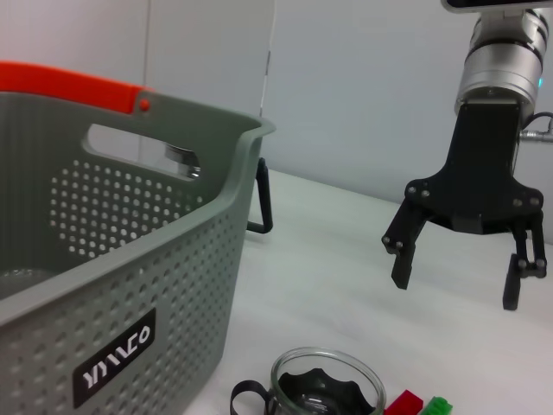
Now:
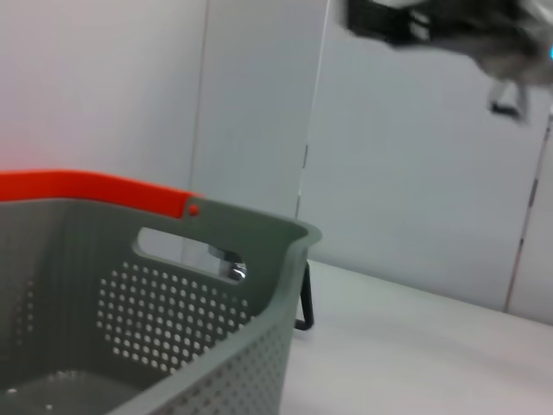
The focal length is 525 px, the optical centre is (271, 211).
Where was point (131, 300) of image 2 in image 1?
[84, 199]
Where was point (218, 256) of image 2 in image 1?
[175, 160]
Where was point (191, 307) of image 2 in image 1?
[146, 205]
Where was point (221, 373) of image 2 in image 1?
[170, 253]
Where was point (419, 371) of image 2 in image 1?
[371, 269]
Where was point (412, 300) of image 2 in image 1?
[369, 207]
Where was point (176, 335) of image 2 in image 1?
[132, 233]
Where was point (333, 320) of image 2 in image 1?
[292, 225]
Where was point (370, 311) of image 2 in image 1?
[328, 218]
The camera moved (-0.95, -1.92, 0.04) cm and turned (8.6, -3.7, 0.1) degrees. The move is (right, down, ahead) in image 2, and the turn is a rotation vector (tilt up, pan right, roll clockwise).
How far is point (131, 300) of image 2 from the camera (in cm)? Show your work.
Same point in image 1: (84, 199)
Lens distortion: small
Corrected for the turn = (84, 199) rotated by (-8.6, 3.7, -0.1) degrees = (120, 278)
Shift in y = 278 - 300 = -22 px
Pixels from centre = 278 - 211 = 67 px
Depth = (focal length * move down - pixels from centre * move ahead) / shift = (525 * (-1.92) - 67 * 0.04) / (-22) = (-1008 - 2.68) / (-22) = -1010.68 / (-22) = 45.9 cm
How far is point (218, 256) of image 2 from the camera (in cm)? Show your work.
Same point in image 1: (175, 160)
Lens distortion: small
Corrected for the turn = (175, 160) rotated by (-8.6, 3.7, -0.1) degrees = (210, 239)
Shift in y = 239 - 256 = -17 px
Pixels from centre = 239 - 211 = 28 px
Depth = (focal length * move down - pixels from centre * move ahead) / shift = (525 * (-1.92) - 28 * 0.04) / (-17) = (-1008 - 1.12) / (-17) = -1009.12 / (-17) = 59.4 cm
